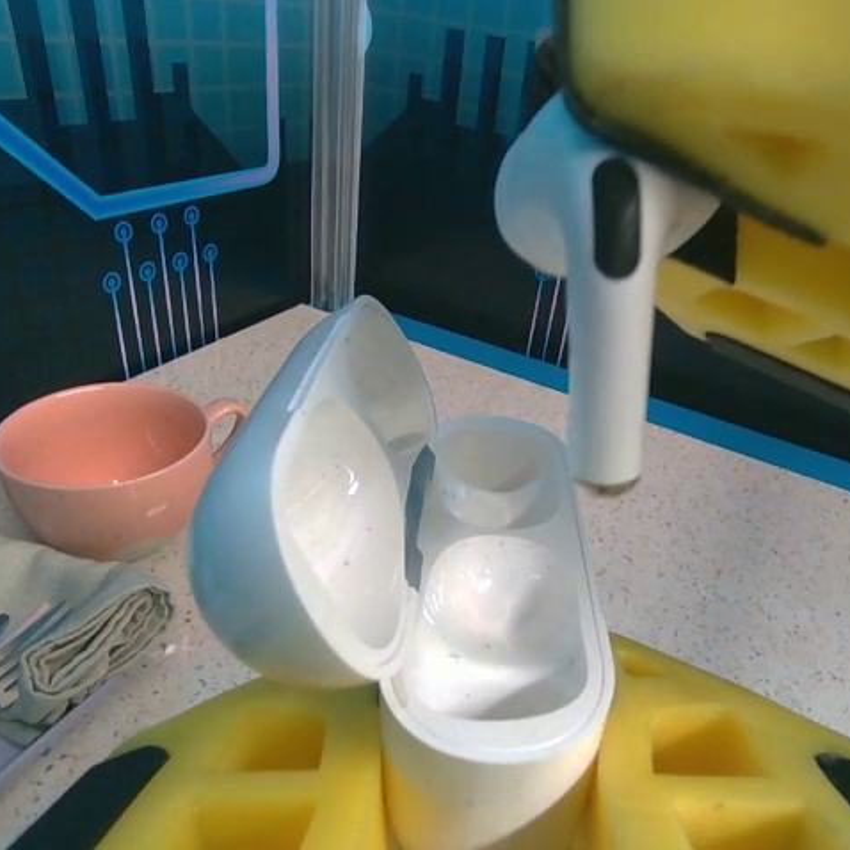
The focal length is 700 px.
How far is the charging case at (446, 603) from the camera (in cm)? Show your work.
Physical size ≈ 4.3 cm
Endpoints: (261, 396), (591, 766)
Apparent size = √((591 - 261)² + (766 - 396)²) = 496 px
Distance from the camera = focal length · physical size / apparent size = 700 · 4.3 / 496 = 6.1 cm
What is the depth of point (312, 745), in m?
0.066
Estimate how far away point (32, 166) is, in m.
0.487
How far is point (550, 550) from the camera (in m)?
0.075
